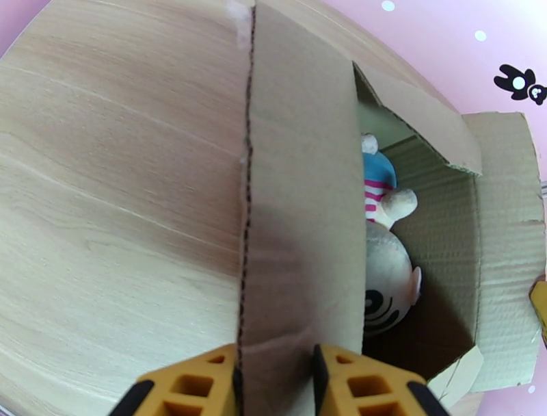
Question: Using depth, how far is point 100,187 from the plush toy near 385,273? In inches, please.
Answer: About 9.7 inches apart.

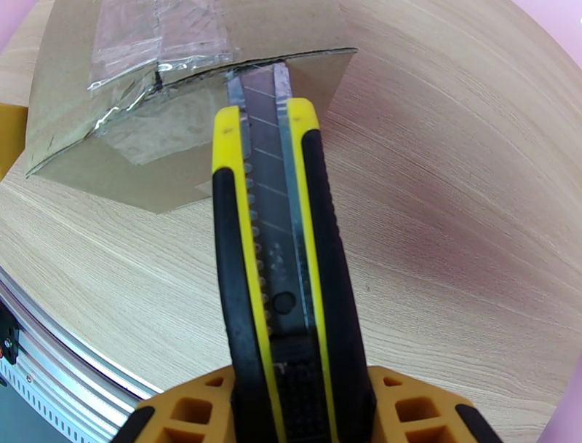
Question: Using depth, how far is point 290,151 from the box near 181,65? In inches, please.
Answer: About 1.7 inches apart.

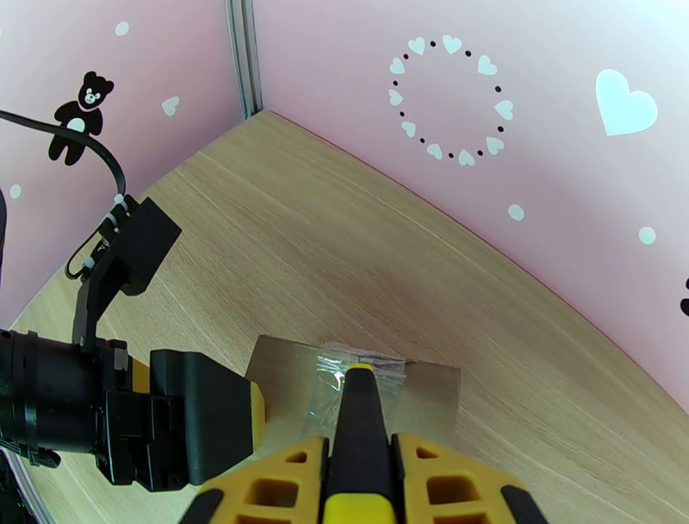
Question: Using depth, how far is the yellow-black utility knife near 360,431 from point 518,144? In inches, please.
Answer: About 14.6 inches apart.

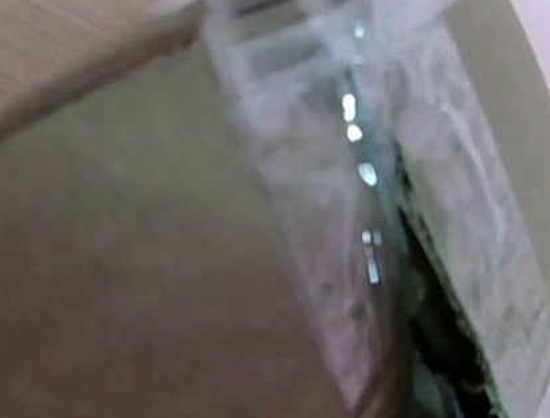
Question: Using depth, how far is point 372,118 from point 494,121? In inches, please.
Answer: About 1.2 inches apart.

